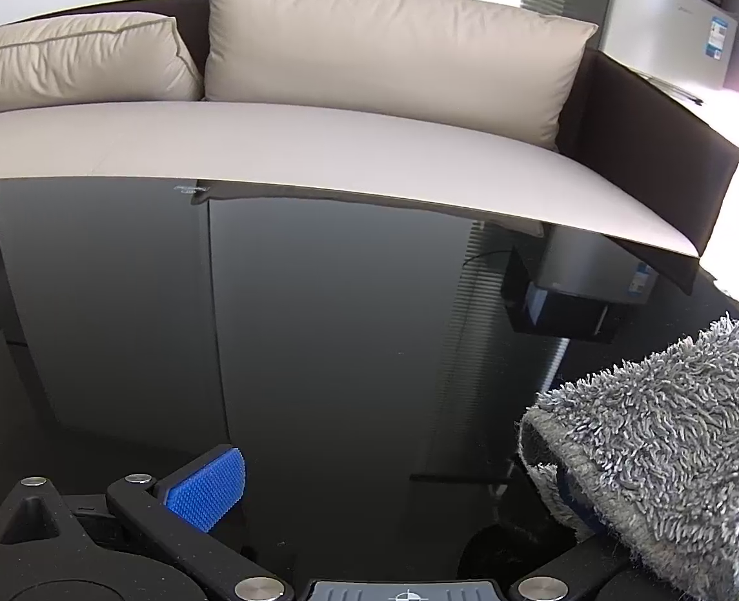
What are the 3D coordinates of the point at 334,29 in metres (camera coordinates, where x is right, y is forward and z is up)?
(-0.092, 1.001, 0.629)

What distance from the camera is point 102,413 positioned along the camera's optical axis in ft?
0.692

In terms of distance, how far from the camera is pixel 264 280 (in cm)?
33.0

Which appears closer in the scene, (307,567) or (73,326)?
(307,567)

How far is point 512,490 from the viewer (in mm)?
198

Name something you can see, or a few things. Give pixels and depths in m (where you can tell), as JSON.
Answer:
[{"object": "black glass table", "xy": [296, 348]}, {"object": "towel", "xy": [677, 463], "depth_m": 0.070}, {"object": "beige sofa", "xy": [296, 135], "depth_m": 0.795}]

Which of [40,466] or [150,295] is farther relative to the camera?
[150,295]

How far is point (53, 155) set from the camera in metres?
0.636

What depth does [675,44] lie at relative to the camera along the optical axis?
3.701 ft

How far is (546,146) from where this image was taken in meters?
1.170

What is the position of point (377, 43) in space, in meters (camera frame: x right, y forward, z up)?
(0.010, 1.015, 0.595)

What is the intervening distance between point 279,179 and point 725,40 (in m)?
1.504

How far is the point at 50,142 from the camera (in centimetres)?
70.4

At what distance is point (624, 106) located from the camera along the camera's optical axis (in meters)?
0.988

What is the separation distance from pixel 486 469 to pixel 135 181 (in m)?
0.465

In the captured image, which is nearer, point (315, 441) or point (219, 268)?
point (315, 441)

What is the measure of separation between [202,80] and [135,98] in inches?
7.97

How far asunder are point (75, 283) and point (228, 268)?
0.117 meters
